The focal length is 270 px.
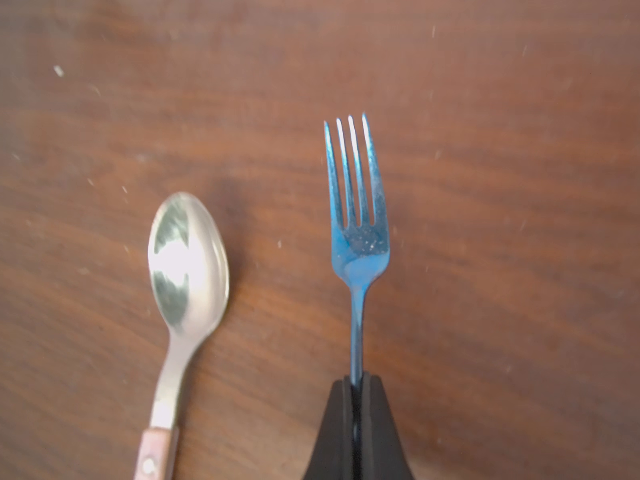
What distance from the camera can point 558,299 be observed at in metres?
0.098

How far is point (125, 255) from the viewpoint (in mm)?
159

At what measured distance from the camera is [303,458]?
112mm

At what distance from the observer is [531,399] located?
0.094 m

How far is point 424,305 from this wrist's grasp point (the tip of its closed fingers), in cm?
4.7

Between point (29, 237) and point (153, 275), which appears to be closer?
point (153, 275)

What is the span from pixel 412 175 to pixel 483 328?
0.070 metres

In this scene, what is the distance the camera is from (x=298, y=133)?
14.8cm

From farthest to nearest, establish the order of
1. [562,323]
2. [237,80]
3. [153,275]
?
[237,80] > [153,275] > [562,323]

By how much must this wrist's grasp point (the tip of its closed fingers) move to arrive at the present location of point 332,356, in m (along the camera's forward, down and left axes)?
(0.024, -0.003, 0.004)

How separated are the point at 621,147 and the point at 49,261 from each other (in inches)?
11.67

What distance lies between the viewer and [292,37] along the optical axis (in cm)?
16.7

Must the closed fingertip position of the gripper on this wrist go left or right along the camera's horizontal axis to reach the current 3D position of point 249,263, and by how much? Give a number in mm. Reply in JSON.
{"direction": "left", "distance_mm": 44}

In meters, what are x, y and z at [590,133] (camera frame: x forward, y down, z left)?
(0.108, -0.044, -0.120)

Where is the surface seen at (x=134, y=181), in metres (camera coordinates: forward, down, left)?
(0.169, -0.032, 0.108)

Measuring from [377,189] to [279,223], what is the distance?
2.16 inches

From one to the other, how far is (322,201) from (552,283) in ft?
0.343

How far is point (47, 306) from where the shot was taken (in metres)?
0.163

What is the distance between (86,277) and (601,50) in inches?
11.20

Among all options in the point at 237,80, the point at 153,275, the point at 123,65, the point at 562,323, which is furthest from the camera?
the point at 123,65

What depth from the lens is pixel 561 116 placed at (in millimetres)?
113

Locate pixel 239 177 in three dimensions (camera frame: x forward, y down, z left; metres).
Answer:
(0.153, -0.032, 0.043)

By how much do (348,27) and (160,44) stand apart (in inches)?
5.09

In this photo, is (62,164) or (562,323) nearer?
(562,323)

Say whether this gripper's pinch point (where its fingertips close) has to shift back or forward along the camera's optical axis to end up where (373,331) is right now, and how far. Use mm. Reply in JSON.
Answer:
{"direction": "forward", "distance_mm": 23}

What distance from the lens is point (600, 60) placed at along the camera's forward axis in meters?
0.114

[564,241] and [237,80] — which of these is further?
[237,80]
